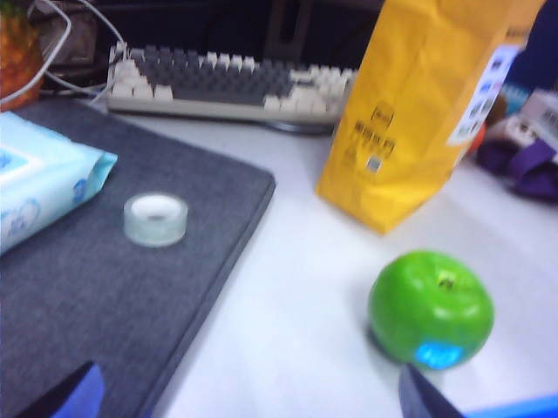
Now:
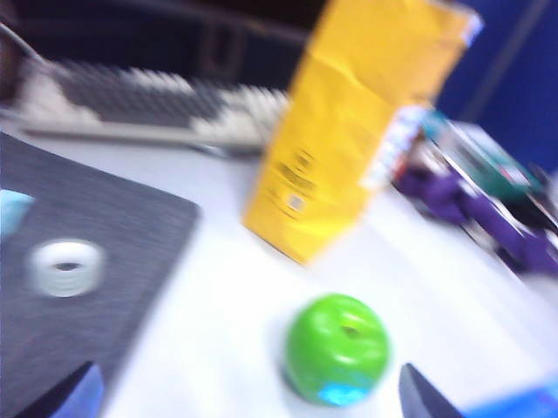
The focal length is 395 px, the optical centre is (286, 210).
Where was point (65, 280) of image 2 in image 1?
[155, 231]
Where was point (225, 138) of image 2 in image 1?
[295, 114]
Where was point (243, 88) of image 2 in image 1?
[311, 64]
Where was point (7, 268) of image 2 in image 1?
[102, 220]
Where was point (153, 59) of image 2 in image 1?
[224, 43]
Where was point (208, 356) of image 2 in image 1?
[291, 312]
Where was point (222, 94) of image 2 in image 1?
[291, 71]
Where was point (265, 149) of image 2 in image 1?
[336, 122]
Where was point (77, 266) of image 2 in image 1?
[166, 218]
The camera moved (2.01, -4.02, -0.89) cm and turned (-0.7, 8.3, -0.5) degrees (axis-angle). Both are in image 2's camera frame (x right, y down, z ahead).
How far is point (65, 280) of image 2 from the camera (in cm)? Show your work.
In image 1: (155, 231)
Lens distortion: small
Corrected for the turn = (155, 231) rotated by (0.7, -8.3, 0.5) degrees = (88, 226)
Parallax in y = 226 - 280 = -54 px
Pixels from centre = 226 - 210 = 16 px
Depth = (focal length * move down - pixels from centre * move ahead) / parallax = (395 * (-4.02) - 16 * (-0.89)) / (-54) = (-1587.9 - (-14.24)) / (-54) = -1573.66 / (-54) = 29.1 cm
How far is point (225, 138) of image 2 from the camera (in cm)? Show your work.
In image 1: (295, 114)
Lens distortion: small
Corrected for the turn = (295, 114) rotated by (0.7, -8.3, 0.5) degrees = (238, 108)
Parallax in y = 108 - 138 = -30 px
Pixels from centre = 108 - 210 = -102 px
Depth = (focal length * move down - pixels from centre * move ahead) / parallax = (395 * (-4.02) - (-102) * (-0.89)) / (-30) = (-1587.9 - 90.78) / (-30) = -1678.68 / (-30) = 56.0 cm
